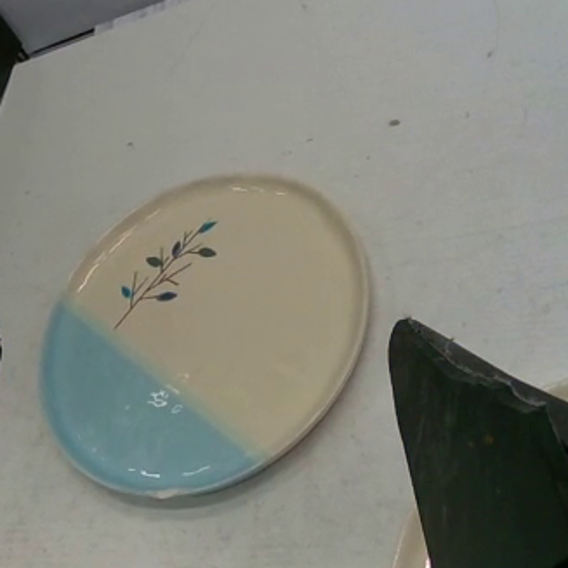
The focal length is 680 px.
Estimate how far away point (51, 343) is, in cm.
43.2
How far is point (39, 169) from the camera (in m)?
0.57
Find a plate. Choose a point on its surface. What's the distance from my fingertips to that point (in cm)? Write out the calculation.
Where the fingertips would meet: pixel (190, 336), depth: about 14.9 cm
Plate: pixel (205, 336), depth: about 38.8 cm
Ahead = object depth - fingertip depth = 38.8 - 14.9 = 23.9 cm
Right of the fingertips: about -0.2 cm
Down from the fingertips: about 2.7 cm
Total distance = sqrt(ahead^2 + right^2 + down^2) = sqrt(23.9^2 + (-0.2)^2 + 2.7^2) = 24.1 cm
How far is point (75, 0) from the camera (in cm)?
67.5
